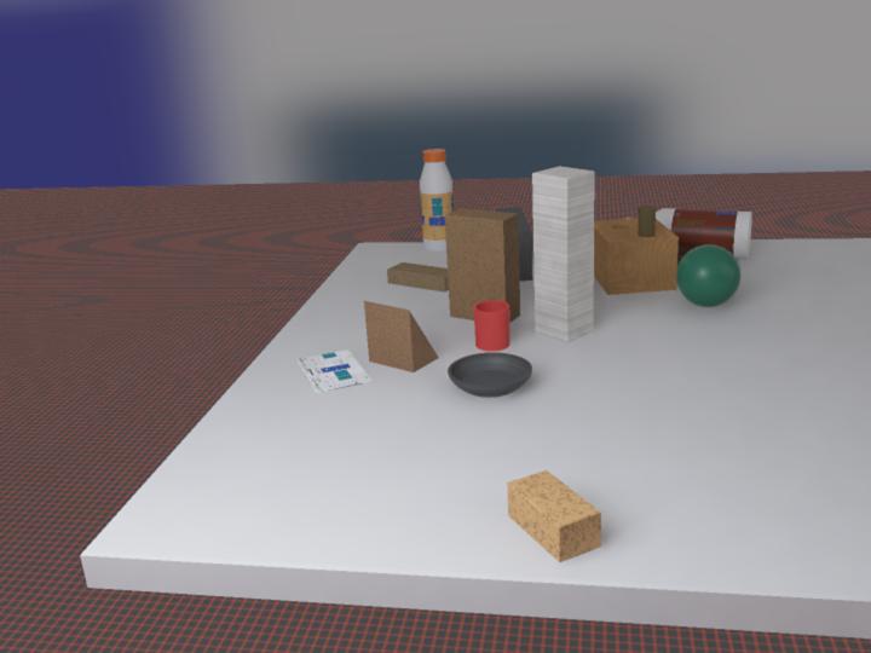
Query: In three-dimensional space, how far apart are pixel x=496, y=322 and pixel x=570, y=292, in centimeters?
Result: 7.9cm
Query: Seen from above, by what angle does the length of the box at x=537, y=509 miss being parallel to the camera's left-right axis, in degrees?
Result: 63°
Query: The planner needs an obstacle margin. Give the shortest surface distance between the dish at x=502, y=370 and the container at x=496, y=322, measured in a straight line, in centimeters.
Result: 4.3cm
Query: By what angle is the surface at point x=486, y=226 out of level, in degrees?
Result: 89°
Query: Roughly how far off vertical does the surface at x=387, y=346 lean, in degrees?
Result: 0°
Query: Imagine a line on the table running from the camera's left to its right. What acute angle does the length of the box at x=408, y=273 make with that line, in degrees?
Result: 33°
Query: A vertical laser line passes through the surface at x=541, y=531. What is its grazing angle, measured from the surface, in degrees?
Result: 0°
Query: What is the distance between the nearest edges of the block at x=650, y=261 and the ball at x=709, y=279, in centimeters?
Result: 2.6cm
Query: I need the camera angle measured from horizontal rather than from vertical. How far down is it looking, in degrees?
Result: 21°
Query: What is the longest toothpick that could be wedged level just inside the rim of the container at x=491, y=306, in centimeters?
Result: 3.1cm
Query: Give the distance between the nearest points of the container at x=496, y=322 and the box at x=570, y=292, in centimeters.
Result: 3.6cm
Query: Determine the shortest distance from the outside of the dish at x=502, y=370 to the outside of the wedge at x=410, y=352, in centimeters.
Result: 4.2cm
